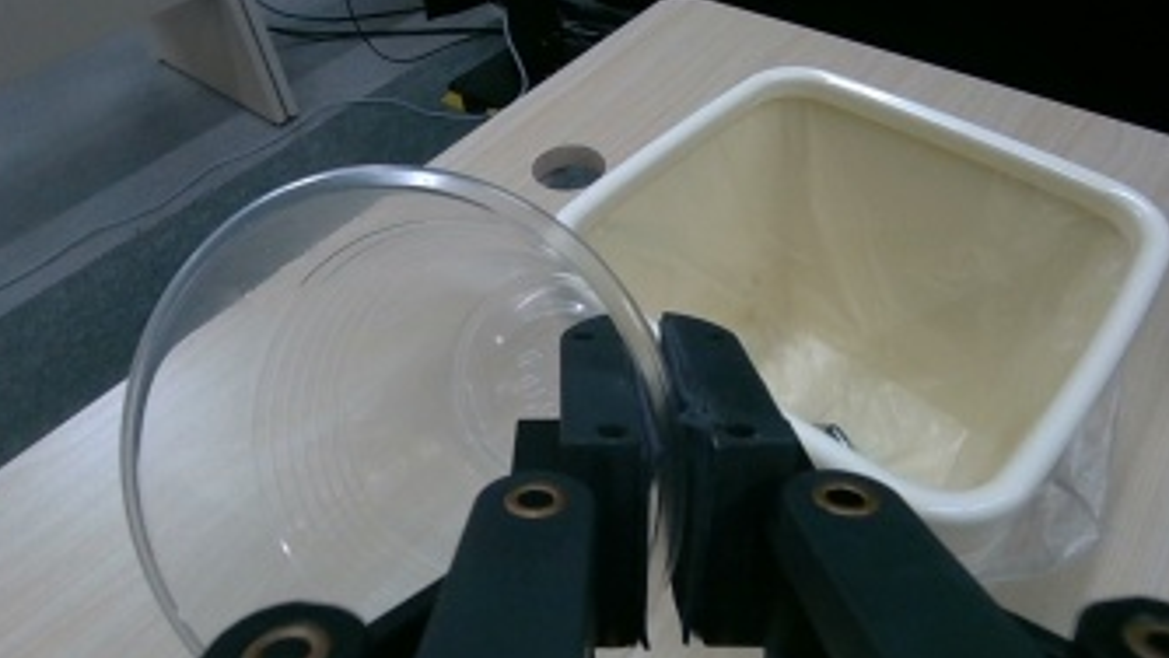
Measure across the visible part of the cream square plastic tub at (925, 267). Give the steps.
Real size: about 15.9 cm
Opposite edges: (667, 135), (1094, 402)
Size in pixels = sqrt((1094 - 667)^2 + (402 - 135)^2) = 504 px
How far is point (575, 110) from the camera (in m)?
0.56
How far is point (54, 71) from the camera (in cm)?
193.9
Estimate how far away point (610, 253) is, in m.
0.28
